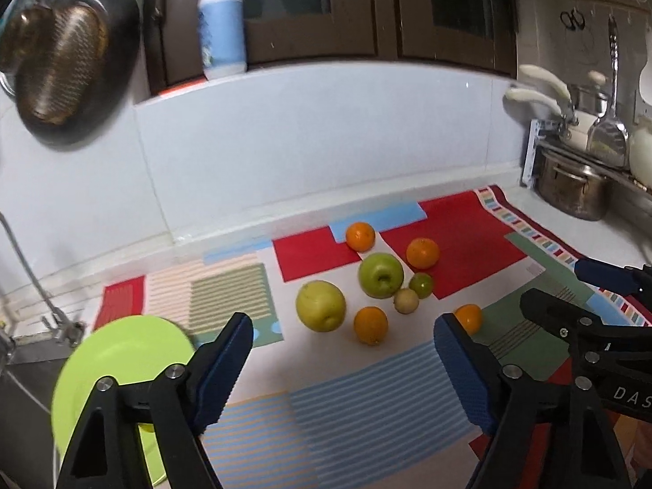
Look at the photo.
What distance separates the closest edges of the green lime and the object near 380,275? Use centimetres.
approximately 1cm
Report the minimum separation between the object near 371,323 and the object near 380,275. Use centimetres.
approximately 3cm
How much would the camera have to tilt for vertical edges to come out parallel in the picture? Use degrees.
approximately 34 deg
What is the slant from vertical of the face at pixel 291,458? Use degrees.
approximately 90 deg
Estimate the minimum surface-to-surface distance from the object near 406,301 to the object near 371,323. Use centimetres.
approximately 3cm
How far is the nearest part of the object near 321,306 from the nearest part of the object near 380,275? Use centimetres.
approximately 3cm
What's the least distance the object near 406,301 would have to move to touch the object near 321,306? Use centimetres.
approximately 5cm
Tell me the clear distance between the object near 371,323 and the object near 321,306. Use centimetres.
approximately 1cm
